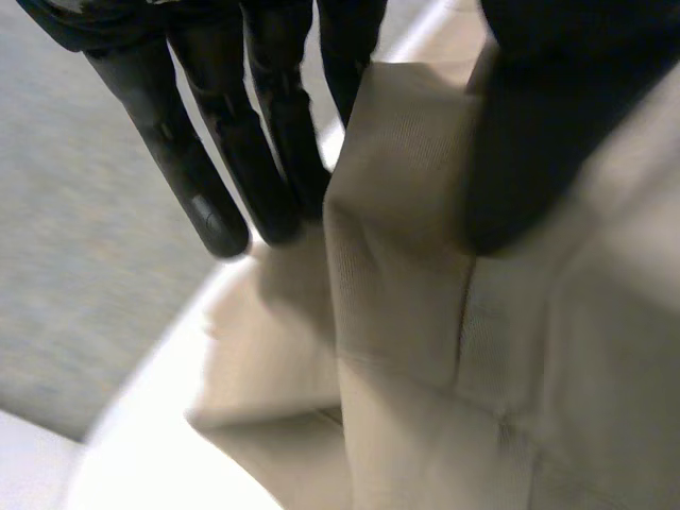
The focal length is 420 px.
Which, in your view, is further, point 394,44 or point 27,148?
point 394,44

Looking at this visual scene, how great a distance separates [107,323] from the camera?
0.623m

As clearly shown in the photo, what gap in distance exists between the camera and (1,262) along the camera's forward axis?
562mm

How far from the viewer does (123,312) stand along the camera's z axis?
0.629 meters

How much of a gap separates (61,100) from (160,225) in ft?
0.680

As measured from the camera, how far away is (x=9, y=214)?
0.556m

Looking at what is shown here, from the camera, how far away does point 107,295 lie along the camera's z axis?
2.023ft

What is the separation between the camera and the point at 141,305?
63.6cm

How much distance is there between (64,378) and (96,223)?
0.779 feet

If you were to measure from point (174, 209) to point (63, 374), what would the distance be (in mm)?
294

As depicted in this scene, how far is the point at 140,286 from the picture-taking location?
63.1 cm

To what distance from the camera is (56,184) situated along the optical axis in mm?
571

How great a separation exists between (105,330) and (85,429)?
0.160m

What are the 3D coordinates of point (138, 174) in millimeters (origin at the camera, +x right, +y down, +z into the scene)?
(-296, -123, 606)

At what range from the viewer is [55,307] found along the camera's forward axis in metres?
0.595

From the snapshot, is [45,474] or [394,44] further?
[394,44]

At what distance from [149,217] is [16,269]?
7.31 inches

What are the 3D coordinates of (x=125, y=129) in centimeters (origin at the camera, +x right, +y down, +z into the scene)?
(-30.6, -18.5, 59.0)

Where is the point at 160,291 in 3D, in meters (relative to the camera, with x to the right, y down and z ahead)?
(-0.278, 0.051, 0.643)

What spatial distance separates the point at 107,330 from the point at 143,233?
15.8 centimetres
